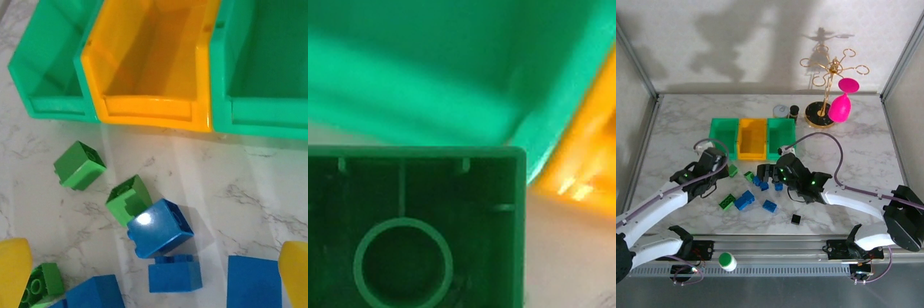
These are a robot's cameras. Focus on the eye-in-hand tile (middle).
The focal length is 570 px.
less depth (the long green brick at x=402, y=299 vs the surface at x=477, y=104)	long green brick at x=402, y=299
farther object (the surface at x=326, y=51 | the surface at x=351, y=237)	surface at x=326, y=51
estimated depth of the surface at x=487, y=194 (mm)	88
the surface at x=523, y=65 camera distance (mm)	240
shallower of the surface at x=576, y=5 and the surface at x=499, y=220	surface at x=499, y=220
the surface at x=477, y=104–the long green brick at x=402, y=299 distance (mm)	129
